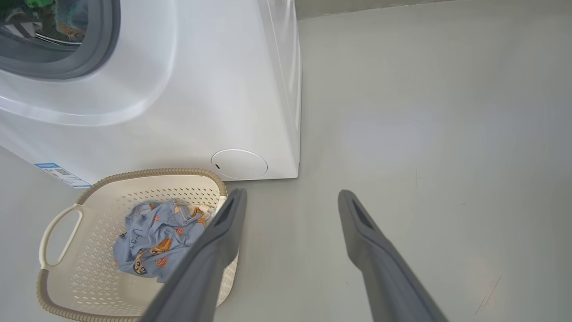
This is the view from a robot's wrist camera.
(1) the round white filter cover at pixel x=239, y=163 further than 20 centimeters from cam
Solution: yes
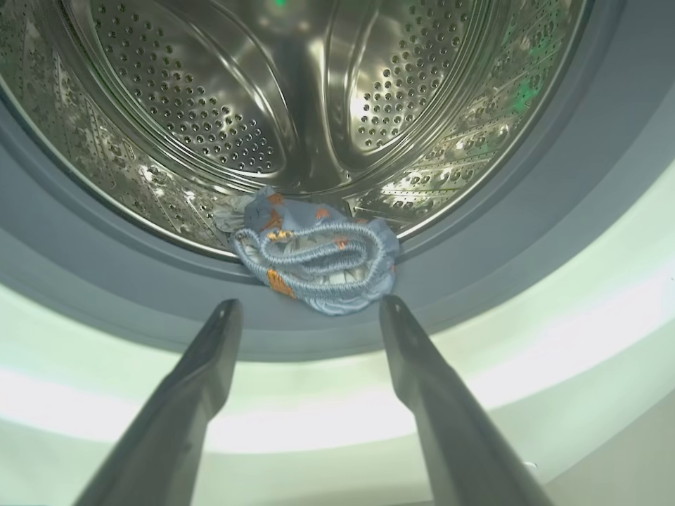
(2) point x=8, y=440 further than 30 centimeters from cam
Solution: no
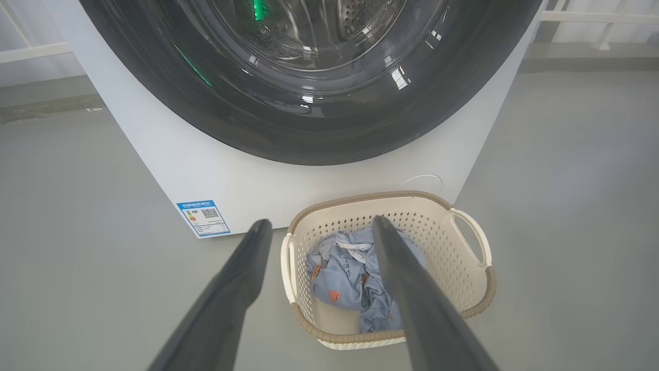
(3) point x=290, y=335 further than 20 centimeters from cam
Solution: yes
